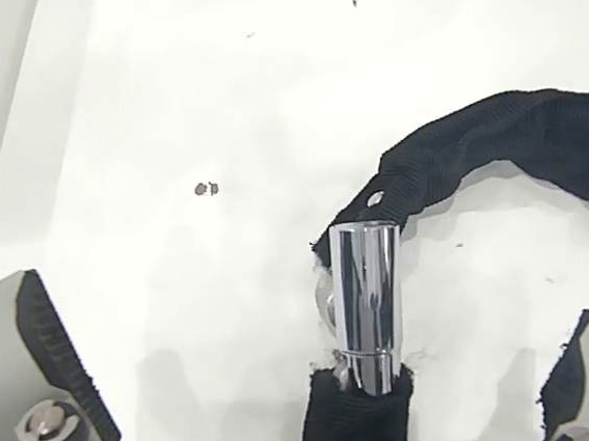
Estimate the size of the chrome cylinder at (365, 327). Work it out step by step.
Physical size ≈ 4.5 cm
Endpoints: (364, 222), (366, 392)
Apparent size = √((366 − 364)² + (392 − 222)²) = 170 px
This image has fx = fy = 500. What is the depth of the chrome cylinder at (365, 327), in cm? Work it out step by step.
Depth = focal length × physical size / apparent size = 500 × 4.5 / 170 = 13.2 cm
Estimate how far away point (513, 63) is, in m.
0.190
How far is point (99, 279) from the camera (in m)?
0.182
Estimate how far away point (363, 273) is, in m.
0.129
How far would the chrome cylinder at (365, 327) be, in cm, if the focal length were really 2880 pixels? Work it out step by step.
Depth = focal length × physical size / apparent size = 2880 × 4.5 / 170 = 76.2 cm
